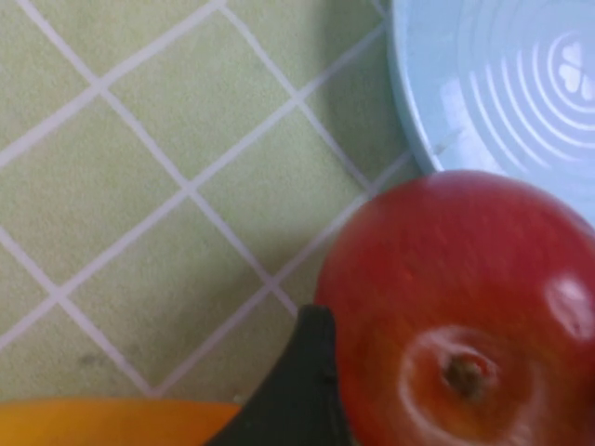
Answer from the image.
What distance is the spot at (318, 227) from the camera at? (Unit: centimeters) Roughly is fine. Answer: Roughly 19 cm
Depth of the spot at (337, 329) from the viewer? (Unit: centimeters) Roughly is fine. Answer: Roughly 10 cm
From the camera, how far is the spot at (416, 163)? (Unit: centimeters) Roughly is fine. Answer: Roughly 20 cm
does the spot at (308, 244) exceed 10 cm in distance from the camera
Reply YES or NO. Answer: YES
